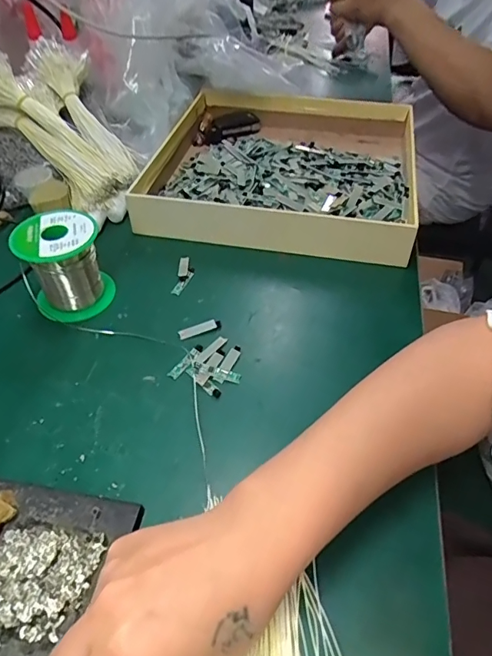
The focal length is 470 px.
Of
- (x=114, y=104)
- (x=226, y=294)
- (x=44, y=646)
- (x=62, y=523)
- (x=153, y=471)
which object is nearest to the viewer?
(x=44, y=646)

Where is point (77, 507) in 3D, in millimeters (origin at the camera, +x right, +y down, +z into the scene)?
(-101, 108, 283)

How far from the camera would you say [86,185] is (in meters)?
0.477

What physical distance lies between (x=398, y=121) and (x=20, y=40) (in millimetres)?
486

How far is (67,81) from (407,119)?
385 mm

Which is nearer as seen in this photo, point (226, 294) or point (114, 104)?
point (226, 294)

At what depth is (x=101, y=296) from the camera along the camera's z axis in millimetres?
426

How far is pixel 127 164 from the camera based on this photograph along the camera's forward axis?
494 mm

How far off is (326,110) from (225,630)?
548mm

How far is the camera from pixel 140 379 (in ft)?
1.194

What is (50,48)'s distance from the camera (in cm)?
48.9

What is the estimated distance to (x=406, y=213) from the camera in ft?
1.486

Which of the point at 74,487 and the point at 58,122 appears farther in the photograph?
the point at 58,122

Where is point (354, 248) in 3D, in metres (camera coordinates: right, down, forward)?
(0.101, -0.074, 0.440)

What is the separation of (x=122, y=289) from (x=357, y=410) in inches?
9.99

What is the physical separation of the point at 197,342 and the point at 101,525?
0.511 feet

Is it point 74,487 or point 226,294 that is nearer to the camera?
point 74,487

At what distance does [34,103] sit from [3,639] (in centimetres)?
46.1

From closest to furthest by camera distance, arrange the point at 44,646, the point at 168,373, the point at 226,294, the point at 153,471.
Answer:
the point at 44,646, the point at 153,471, the point at 168,373, the point at 226,294

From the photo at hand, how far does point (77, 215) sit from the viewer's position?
1.281 feet

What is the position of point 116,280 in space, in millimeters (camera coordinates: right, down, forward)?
(-120, -44, 438)

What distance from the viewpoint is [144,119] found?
545 millimetres

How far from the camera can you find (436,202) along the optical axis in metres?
0.962
